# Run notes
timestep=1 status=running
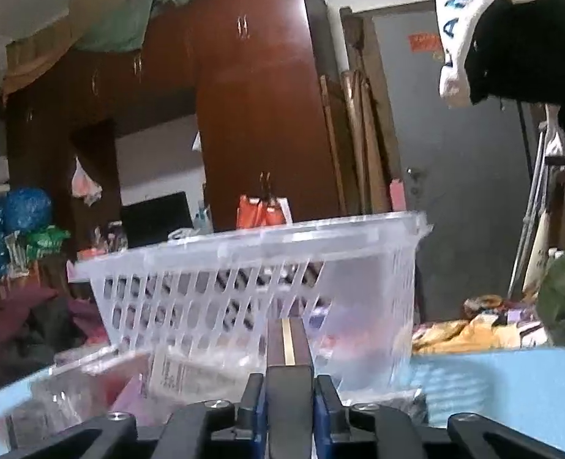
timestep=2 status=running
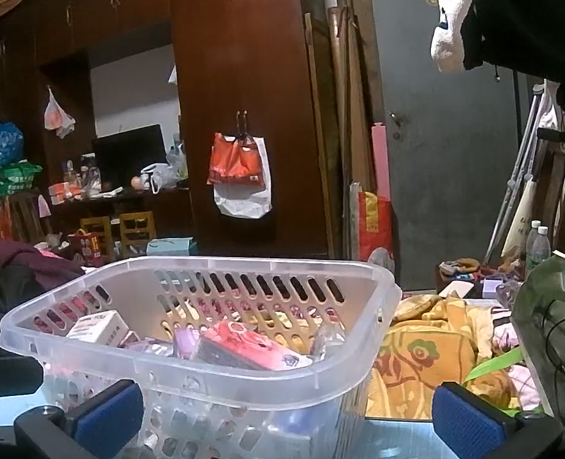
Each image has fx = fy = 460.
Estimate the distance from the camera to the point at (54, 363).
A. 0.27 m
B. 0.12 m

A.

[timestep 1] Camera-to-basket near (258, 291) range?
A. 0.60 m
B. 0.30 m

B.

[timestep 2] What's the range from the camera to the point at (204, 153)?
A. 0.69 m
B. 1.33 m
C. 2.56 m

C.

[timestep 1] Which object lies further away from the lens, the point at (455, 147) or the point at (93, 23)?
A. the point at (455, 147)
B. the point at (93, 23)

B.

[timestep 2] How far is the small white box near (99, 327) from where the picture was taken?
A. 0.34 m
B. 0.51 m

A.

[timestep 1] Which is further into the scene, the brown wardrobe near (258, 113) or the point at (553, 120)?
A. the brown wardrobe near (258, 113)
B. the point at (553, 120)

A.

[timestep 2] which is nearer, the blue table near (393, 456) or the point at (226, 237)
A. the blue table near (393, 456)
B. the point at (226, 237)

A.

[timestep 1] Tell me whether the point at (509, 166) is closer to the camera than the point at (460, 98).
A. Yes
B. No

B.

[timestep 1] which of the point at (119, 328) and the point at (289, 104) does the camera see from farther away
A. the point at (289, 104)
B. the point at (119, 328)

A.

